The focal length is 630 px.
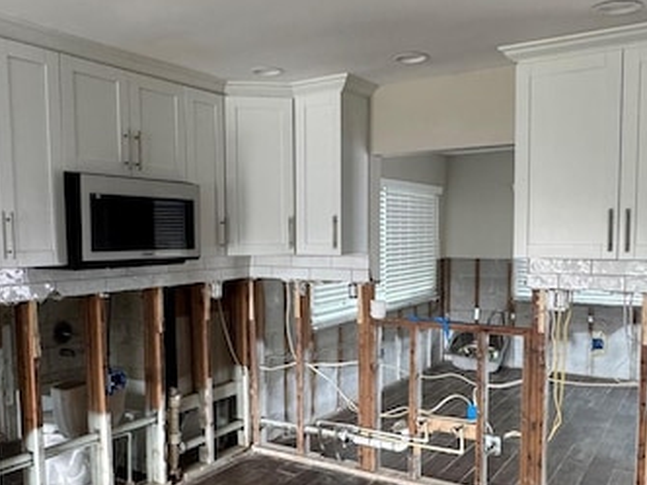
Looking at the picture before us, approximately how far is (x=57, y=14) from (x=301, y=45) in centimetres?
116

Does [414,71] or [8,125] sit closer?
[8,125]

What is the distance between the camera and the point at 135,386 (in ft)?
15.3

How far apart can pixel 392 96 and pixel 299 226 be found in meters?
1.03

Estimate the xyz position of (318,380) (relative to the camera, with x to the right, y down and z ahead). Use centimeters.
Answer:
(-5, 126, 563)

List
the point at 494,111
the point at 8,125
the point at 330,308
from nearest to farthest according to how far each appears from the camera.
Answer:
the point at 8,125
the point at 494,111
the point at 330,308

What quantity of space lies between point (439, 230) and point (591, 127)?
4719 millimetres

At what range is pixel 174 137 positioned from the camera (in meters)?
3.75

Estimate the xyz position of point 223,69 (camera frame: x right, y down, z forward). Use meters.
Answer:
(-0.60, -1.01, 3.79)

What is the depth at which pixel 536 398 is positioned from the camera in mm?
3645

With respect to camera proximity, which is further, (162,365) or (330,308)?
(330,308)

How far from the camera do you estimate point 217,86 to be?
4.06 meters

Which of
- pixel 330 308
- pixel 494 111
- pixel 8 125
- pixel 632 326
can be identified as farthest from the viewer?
pixel 632 326

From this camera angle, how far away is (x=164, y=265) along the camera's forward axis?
3.77m

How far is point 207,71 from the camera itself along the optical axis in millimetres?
3837

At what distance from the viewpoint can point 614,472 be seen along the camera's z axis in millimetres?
4387

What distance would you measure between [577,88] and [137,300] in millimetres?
3271

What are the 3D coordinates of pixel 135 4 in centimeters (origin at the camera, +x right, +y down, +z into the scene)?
(-80, -99, 272)

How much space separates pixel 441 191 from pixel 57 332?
15.9ft

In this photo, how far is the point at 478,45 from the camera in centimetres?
332

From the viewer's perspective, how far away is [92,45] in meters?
3.25

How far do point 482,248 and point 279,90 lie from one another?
14.4 ft

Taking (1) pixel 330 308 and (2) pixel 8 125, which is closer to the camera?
(2) pixel 8 125
